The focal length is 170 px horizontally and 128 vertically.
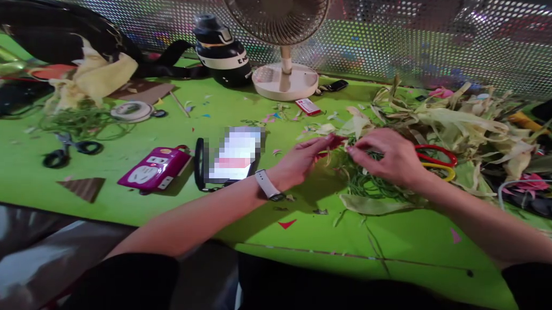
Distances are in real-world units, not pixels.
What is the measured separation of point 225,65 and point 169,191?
388 mm

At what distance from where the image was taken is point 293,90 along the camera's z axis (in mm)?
437

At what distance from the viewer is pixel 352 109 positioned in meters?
0.393

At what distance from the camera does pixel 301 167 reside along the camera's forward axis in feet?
0.859

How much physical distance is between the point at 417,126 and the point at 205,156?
1.628 feet

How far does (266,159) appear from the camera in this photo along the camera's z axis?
1.222ft

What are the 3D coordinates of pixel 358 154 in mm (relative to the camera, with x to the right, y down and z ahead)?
(117, 0, 220)

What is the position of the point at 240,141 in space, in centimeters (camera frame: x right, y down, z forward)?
(-7.2, -3.9, 38.2)

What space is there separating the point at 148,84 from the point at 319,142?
1.816 feet

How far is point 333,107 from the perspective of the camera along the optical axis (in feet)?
1.414

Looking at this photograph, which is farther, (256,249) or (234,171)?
(234,171)

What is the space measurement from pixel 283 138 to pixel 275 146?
33mm

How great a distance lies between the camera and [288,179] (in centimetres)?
26.3

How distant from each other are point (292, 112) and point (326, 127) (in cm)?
14.0

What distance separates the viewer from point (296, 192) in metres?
0.320

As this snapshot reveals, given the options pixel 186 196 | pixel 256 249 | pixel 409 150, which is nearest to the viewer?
pixel 409 150

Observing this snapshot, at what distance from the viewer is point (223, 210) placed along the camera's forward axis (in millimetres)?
274

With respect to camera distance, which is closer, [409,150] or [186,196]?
[409,150]

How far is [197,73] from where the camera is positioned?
1.777 feet

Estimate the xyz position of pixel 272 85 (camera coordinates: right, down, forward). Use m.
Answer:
(-0.008, -0.254, 0.460)

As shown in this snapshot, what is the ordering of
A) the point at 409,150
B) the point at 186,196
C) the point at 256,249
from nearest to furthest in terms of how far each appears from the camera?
the point at 409,150 < the point at 256,249 < the point at 186,196

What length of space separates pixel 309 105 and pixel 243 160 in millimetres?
246
